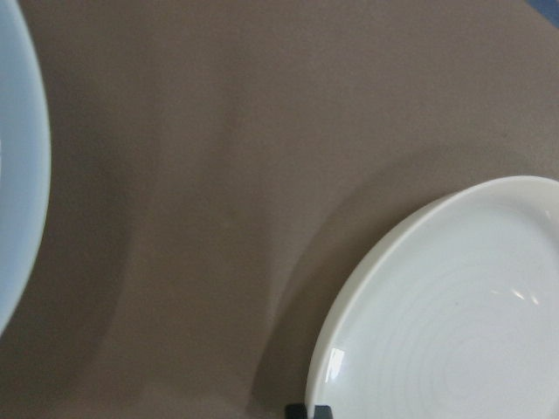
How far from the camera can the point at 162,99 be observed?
0.444 feet

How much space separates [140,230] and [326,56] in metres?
0.093

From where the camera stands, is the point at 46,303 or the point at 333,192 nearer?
the point at 46,303

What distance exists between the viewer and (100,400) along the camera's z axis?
0.142 meters

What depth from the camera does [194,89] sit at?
0.455 feet

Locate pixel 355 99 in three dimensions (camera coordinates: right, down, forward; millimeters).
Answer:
(30, -46, 162)

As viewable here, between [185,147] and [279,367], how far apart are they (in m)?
0.094

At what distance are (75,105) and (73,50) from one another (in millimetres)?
16

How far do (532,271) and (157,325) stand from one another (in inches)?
6.83

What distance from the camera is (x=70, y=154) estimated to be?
128mm

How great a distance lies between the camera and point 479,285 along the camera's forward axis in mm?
190

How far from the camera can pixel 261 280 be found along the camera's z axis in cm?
15.8

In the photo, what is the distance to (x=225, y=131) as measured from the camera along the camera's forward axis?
145 millimetres

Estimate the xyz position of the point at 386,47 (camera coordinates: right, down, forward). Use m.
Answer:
(0.043, -0.067, 0.163)

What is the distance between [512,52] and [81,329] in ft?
0.693

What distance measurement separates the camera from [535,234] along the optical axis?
0.631 feet

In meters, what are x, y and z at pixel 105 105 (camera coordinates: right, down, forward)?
(-0.055, -0.035, 0.129)

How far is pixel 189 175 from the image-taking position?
142mm

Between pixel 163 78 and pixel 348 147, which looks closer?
pixel 163 78

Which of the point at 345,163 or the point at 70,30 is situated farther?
the point at 345,163
